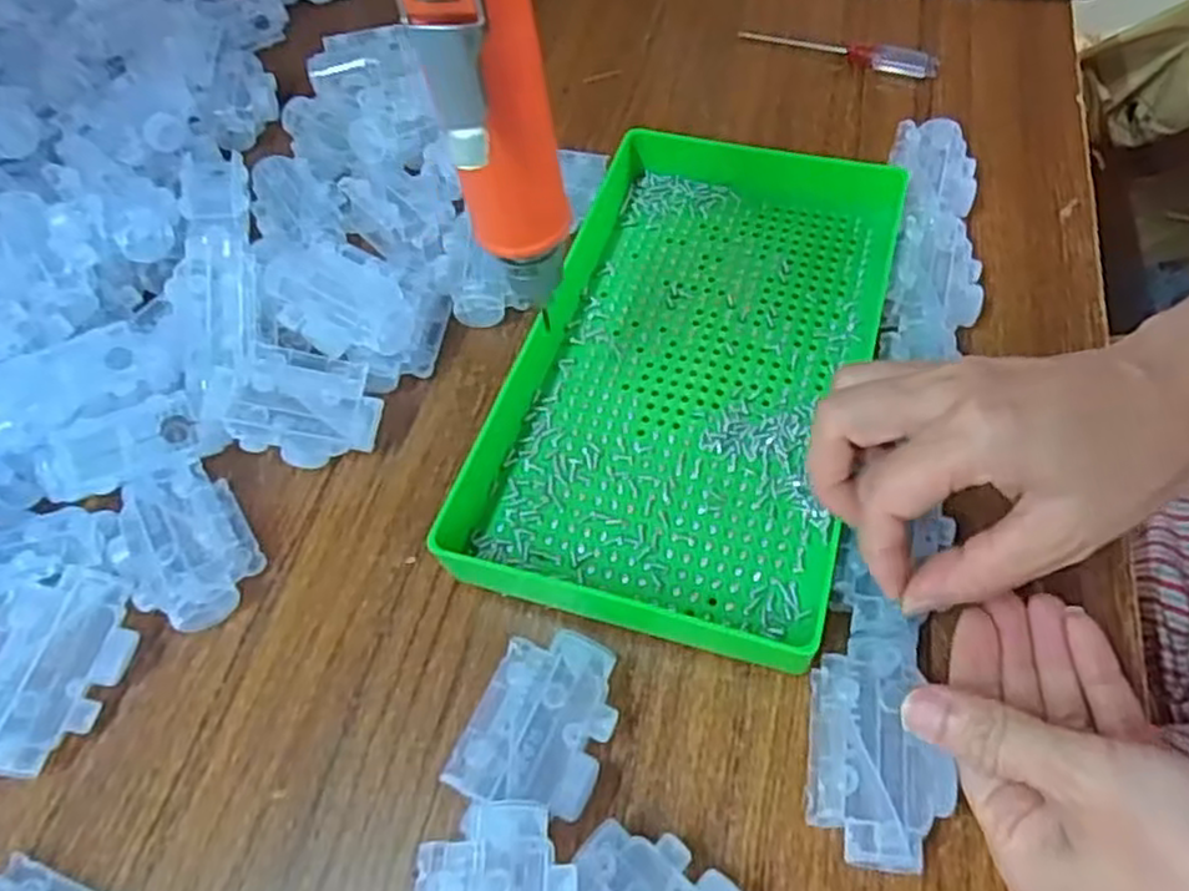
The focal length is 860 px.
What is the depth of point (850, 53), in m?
0.543
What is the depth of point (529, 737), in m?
0.290
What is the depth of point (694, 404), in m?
0.374
